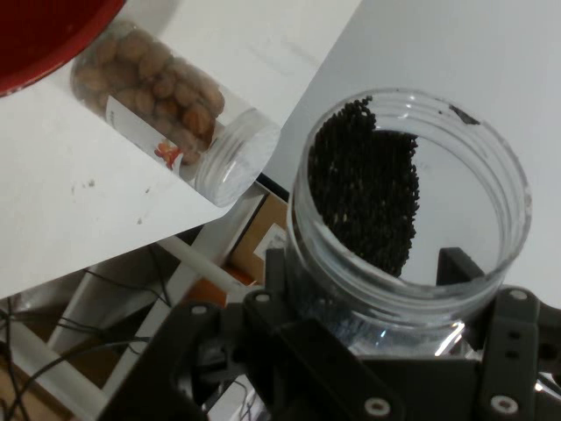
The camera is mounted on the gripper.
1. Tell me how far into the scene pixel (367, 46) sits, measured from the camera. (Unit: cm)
around 92.3 centimetres
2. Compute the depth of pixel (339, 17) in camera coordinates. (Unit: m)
around 0.695 metres
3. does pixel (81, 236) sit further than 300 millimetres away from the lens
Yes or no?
yes
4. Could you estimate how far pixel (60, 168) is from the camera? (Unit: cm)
around 38.2 centimetres
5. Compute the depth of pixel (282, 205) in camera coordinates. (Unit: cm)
around 134.6 centimetres
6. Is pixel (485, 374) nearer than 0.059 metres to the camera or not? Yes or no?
no
